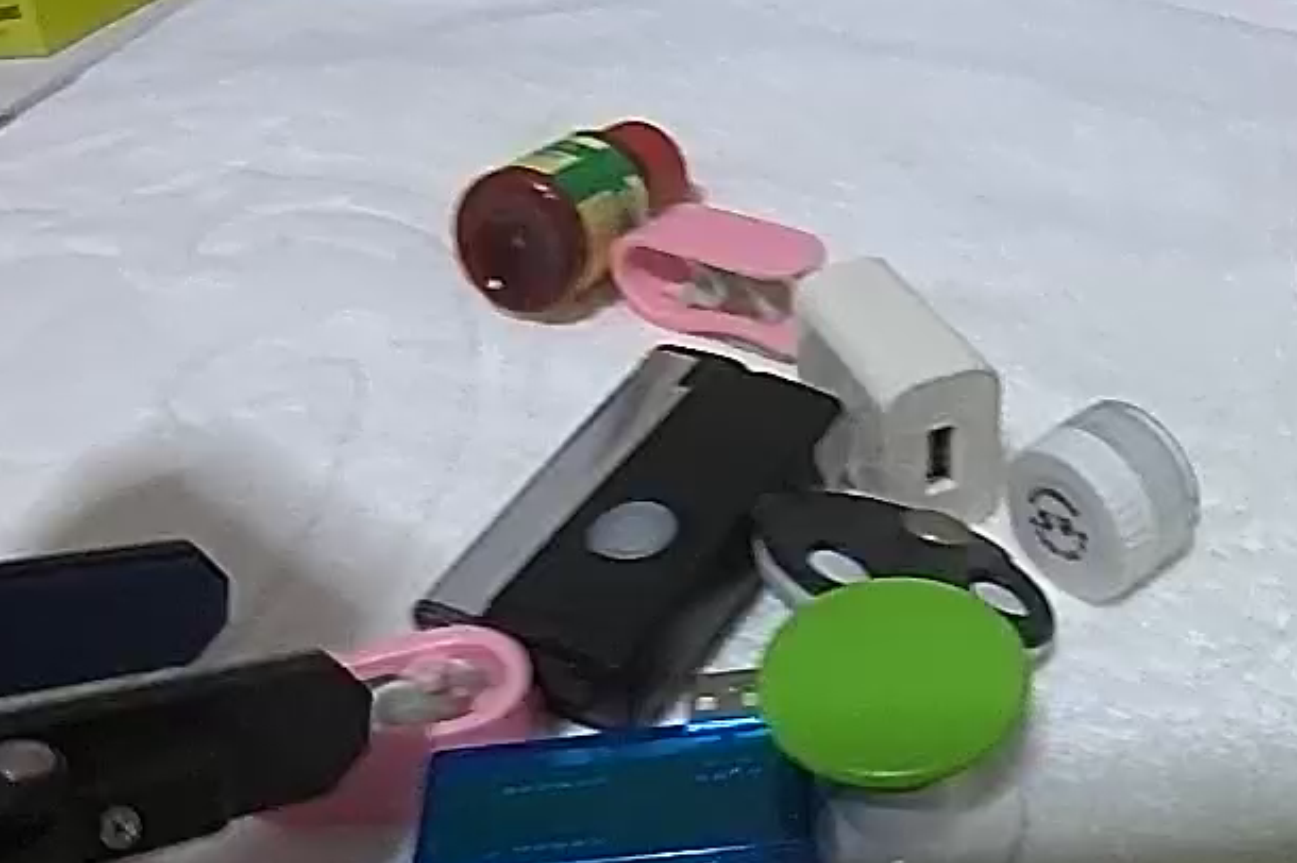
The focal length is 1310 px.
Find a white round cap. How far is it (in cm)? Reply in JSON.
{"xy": [1100, 502], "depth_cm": 18.5}
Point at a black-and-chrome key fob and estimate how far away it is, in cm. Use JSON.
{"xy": [891, 547], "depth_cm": 18.5}
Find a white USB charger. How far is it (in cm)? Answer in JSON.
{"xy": [902, 390], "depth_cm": 19.5}
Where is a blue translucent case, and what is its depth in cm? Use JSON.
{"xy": [628, 838], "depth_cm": 16.0}
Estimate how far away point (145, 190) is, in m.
0.347
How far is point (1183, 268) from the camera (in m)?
0.267
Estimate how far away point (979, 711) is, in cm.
15.1
